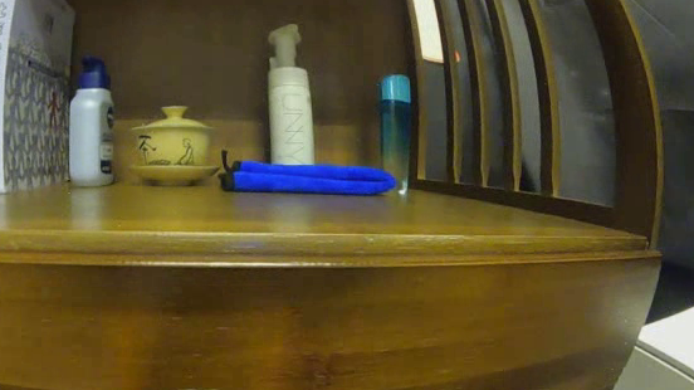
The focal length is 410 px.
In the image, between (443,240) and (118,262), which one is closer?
(118,262)

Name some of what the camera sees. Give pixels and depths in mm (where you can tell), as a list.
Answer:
- wooden cabinet (196, 336): 122 mm
- countertop (196, 217)
- blue cap (94, 74): 306 mm
- white pump bottle (293, 103): 397 mm
- folded blue cloth (308, 180): 321 mm
- teal tumbler (394, 123): 433 mm

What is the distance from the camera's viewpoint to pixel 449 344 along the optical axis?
0.513 feet

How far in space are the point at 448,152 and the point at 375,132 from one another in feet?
0.35

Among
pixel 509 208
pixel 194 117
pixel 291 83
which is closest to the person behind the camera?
pixel 509 208

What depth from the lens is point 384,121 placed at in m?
0.44

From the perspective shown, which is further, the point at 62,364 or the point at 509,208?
the point at 509,208

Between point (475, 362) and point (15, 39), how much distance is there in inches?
15.94

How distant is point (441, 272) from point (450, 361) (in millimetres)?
46

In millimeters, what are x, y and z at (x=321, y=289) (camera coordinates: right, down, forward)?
(-8, 36, 135)

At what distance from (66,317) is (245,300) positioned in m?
0.06

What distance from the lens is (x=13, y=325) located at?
0.10m

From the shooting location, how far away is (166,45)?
1.400ft

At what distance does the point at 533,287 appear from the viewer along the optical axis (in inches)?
6.68

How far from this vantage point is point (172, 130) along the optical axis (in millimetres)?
327

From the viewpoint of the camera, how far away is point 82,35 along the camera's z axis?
387 mm

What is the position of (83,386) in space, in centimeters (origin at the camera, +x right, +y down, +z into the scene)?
(-8.8, 7.8, 10.8)

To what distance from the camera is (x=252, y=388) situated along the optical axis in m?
0.13
